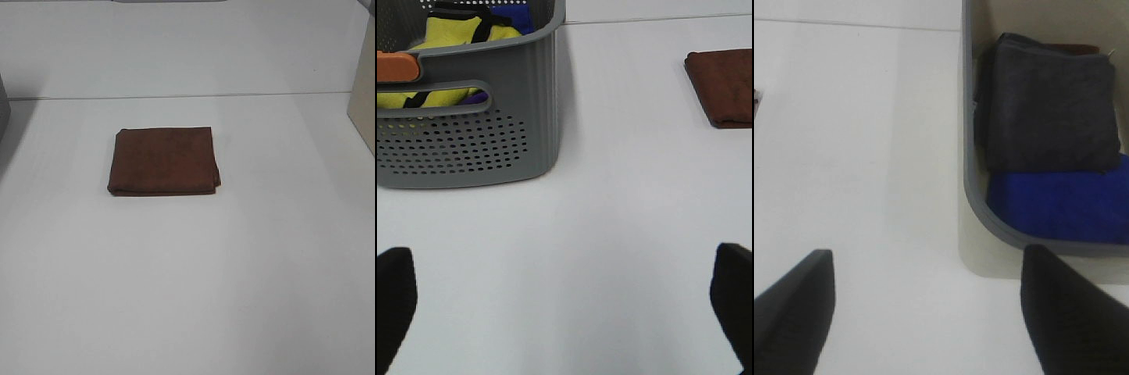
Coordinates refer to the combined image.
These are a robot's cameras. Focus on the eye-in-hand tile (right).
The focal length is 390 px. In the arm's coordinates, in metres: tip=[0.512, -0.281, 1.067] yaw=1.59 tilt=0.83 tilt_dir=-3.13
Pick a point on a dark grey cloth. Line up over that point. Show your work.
Dark grey cloth: pixel (1047, 110)
Spot straight below the gripper: (916, 342)
Offset right in the image ≈ 0.161 m
Offset up in the image ≈ 0.259 m
Image right, in the arm's axes = (cos(yaw), sin(yaw)) = (cos(1.59), sin(1.59)) = (-0.019, 1.000)
Image up, in the arm's axes = (-sin(yaw), cos(yaw)) = (-1.000, -0.019)
Move = offset right · image right + offset up · image up = 0.161 · (-0.019, 1.000) + 0.259 · (-1.000, -0.019) = (-0.262, 0.156) m
Target = tip + move = (0.512, -0.281) + (-0.262, 0.156) = (0.250, -0.125) m
Distance to move = √((-0.262)² + 0.156²) = 0.305 m
Lined up before the move (within 0.02 m)? 0.305 ≥ 0.02, so no
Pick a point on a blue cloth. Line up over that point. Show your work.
Blue cloth: pixel (1062, 200)
Spot straight below the gripper: (916, 342)
Offset right in the image ≈ 0.166 m
Offset up in the image ≈ 0.146 m
Image right, in the arm's axes = (cos(yaw), sin(yaw)) = (cos(1.59), sin(1.59)) = (-0.019, 1.000)
Image up, in the arm's axes = (-sin(yaw), cos(yaw)) = (-1.000, -0.019)
Move = offset right · image right + offset up · image up = 0.166 · (-0.019, 1.000) + 0.146 · (-1.000, -0.019) = (-0.149, 0.163) m
Target = tip + move = (0.512, -0.281) + (-0.149, 0.163) = (0.363, -0.118) m
Distance to move = √((-0.149)² + 0.163²) = 0.221 m
Lined up before the move (within 0.02 m)? 0.221 ≥ 0.02, so no
